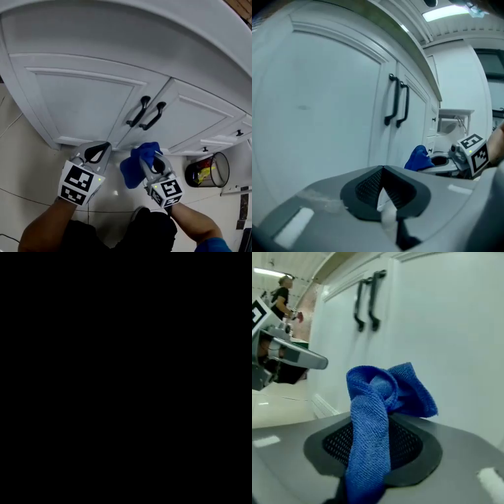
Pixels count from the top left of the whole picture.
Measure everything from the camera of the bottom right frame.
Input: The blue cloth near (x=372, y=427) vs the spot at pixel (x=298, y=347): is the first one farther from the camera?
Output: no
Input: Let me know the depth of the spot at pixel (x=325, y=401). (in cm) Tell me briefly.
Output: Seen from the camera, the spot at pixel (x=325, y=401) lies at a depth of 31.0 cm.
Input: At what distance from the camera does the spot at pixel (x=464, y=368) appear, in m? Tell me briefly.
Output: The estimated depth of the spot at pixel (x=464, y=368) from the camera is 0.095 m.
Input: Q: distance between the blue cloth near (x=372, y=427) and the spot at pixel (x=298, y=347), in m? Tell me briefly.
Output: From the blue cloth near (x=372, y=427) to the spot at pixel (x=298, y=347) it is 0.162 m.
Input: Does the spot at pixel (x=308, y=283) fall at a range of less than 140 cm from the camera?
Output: no
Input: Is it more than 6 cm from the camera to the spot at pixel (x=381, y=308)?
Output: yes
